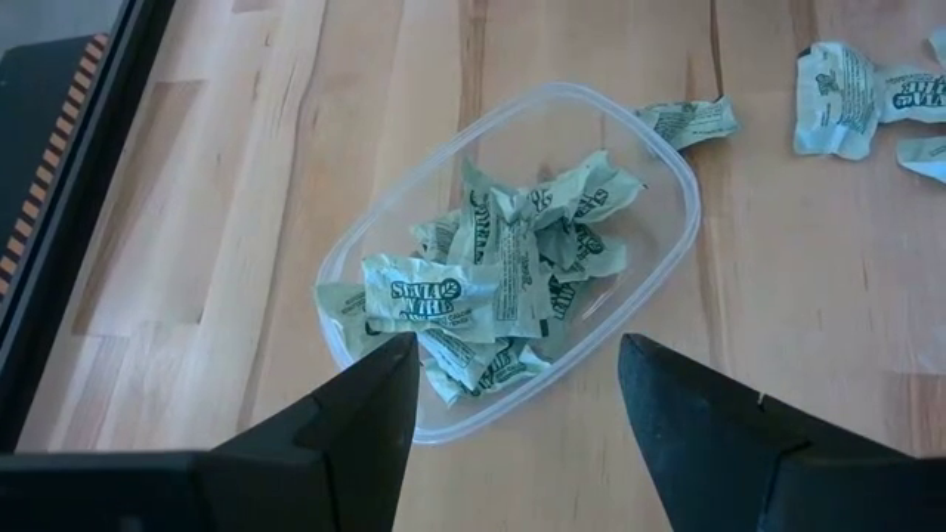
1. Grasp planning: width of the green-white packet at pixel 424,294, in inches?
Best guess: 1.0 in.
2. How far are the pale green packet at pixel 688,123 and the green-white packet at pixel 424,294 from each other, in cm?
Just about 14.3 cm.
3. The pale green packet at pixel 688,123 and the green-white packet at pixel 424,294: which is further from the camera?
The pale green packet is further.
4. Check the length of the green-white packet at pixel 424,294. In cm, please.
Approximately 4.8 cm.
